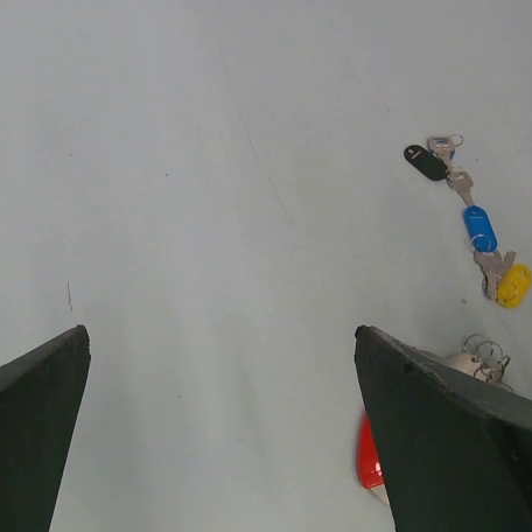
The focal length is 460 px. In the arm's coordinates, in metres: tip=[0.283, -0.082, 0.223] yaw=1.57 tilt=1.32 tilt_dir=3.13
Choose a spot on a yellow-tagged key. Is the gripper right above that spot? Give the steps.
Yellow-tagged key: at (516, 285)
Spot straight below the gripper: (211, 427)
Gap right in the image ≈ 0.265 m
Gap up in the image ≈ 0.117 m
Image right, in the arm's axes = (cos(yaw), sin(yaw)) = (cos(1.57), sin(1.57)) = (0.001, 1.000)
Image up, in the arm's axes = (-sin(yaw), cos(yaw)) = (-1.000, 0.001)
Move = gap right · image right + gap up · image up = 0.265 · (0.001, 1.000) + 0.117 · (-1.000, 0.001) = (-0.117, 0.265) m
New position = tip + move = (0.283, -0.082) + (-0.117, 0.265) = (0.166, 0.183) m
Length of the move = √((-0.117)² + 0.265²) = 0.290 m
Lined up (within 0.02 m)? 0.290 ≥ 0.02, so no
